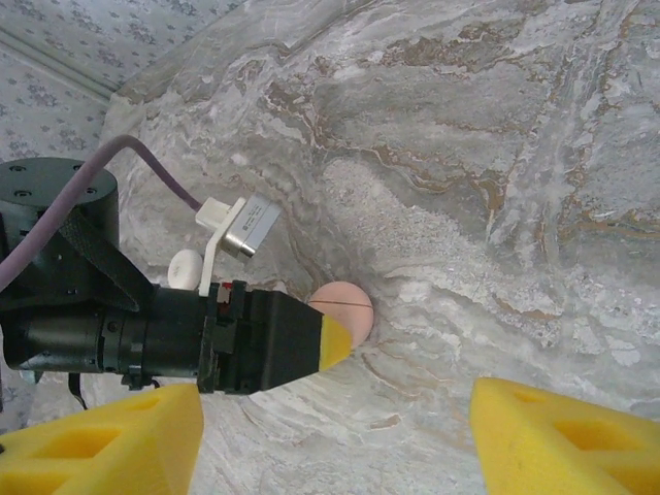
Less than 700 millimetres from the camera: is that where the spot at pixel <290, 468> is? Reply YES or NO. -> YES
Tell me: the spot at pixel <209, 129> or the spot at pixel <613, 69>, which is nearer the camera? -> spot at pixel <613, 69>
Tell me the distance from the viewpoint to the spot at pixel <303, 35>. (in mm) Leave out the unit. -> 450
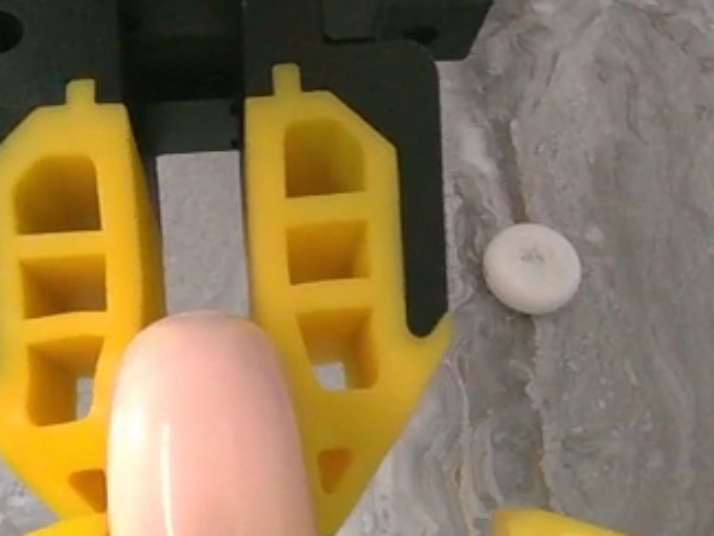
Less than 60 millimetres from the camera: is that where the spot at pixel <113, 367> is? Reply YES or NO. -> NO
Tell me: the spot at pixel <537, 31> or the spot at pixel <176, 411>, which is nearer the camera? -> spot at pixel <176, 411>
Tell me the distance from the viewpoint to the spot at pixel <431, 31>. (in mm) Leave out the unit. -> 144
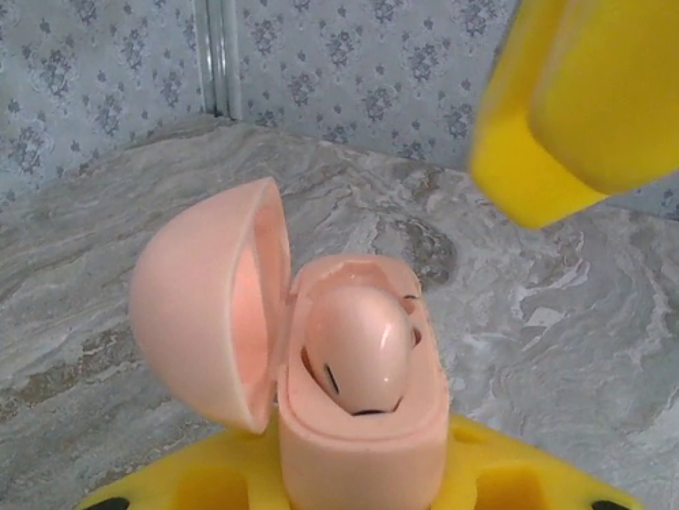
Less than 100 millimetres from the camera: is that where the spot at pixel <153, 449> is? Reply YES or NO. -> NO
Tell me: the spot at pixel <101, 334> or the spot at pixel <322, 152>, which is nearer the camera? -> spot at pixel <101, 334>
Tell me the distance from the viewpoint to the spot at pixel <12, 277>. (in mm) Leave out the unit. -> 437
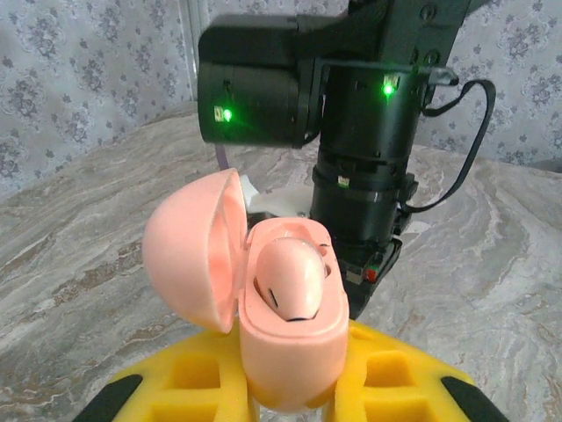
Less than 200 millimetres from the camera: is that where the spot at pixel <97, 121> is? Reply YES or NO. -> NO
Tell me: the spot at pixel <222, 317> or the spot at pixel <279, 213>, which is nearer the camera? -> spot at pixel <222, 317>
Tell me the distance from the viewpoint to the spot at pixel <399, 319>. (in mm) Leave out the unit. -> 314
